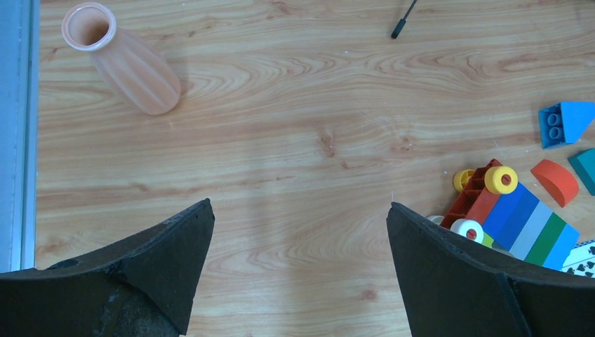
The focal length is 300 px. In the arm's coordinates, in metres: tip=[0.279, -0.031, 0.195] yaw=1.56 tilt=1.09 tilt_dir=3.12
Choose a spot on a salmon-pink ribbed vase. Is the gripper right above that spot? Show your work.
Salmon-pink ribbed vase: pixel (137, 74)
Spot straight below the gripper: (298, 221)
Offset right in the picture ≈ -0.142 m
Offset up in the picture ≈ 0.122 m
Picture right, in the arm's axes = (cos(yaw), sin(yaw)) = (cos(1.56), sin(1.56)) = (0.011, 1.000)
Picture up, in the arm's axes = (-sin(yaw), cos(yaw)) = (-1.000, 0.011)
Move = offset right × picture right + offset up × picture up = -0.142 × (0.011, 1.000) + 0.122 × (-1.000, 0.011) = (-0.124, -0.141) m
Goal = tip + move = (0.279, -0.031) + (-0.124, -0.141) = (0.155, -0.172) m
Distance to move = √((-0.124)² + (-0.141)²) = 0.188 m
Lined up (within 0.02 m)? 0.188 ≥ 0.02, so no
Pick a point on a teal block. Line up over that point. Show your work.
Teal block: pixel (581, 161)
Spot straight below the gripper: (298, 221)
Offset right in the picture ≈ 0.323 m
Offset up in the picture ≈ 0.069 m
Picture right, in the arm's axes = (cos(yaw), sin(yaw)) = (cos(1.56), sin(1.56)) = (0.011, 1.000)
Picture up, in the arm's axes = (-sin(yaw), cos(yaw)) = (-1.000, 0.011)
Move = offset right × picture right + offset up × picture up = 0.323 × (0.011, 1.000) + 0.069 × (-1.000, 0.011) = (-0.065, 0.324) m
Goal = tip + move = (0.279, -0.031) + (-0.065, 0.324) = (0.214, 0.293) m
Distance to move = √((-0.065)² + 0.324²) = 0.330 m
Already lined up (within 0.02 m)? 0.330 ≥ 0.02, so no
